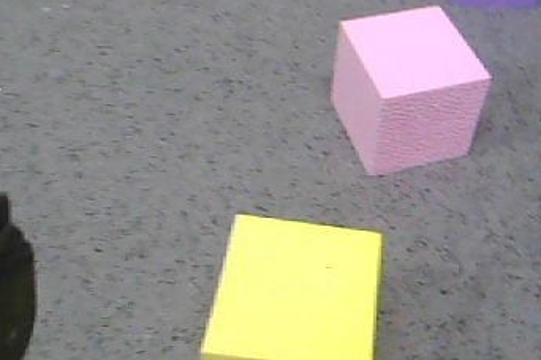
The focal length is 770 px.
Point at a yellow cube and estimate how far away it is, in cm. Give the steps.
Pixel: (288, 343)
Edges: (208, 317), (373, 339)
Size in the image = sqrt((373 - 208)^2 + (339 - 317)^2) = 166 px
True size ≈ 6.0 cm
Depth = focal length * true size / size in the image = 770 * 6.0 / 166 = 27.8 cm
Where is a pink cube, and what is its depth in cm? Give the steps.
Pixel: (412, 82)
Edges: (397, 13), (425, 163)
Size in the image = sqrt((425 - 397)^2 + (163 - 13)^2) = 153 px
True size ≈ 8.3 cm
Depth = focal length * true size / size in the image = 770 * 8.3 / 153 = 41.8 cm
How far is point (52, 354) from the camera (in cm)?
33.3
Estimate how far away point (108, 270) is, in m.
0.364
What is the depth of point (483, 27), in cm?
51.9
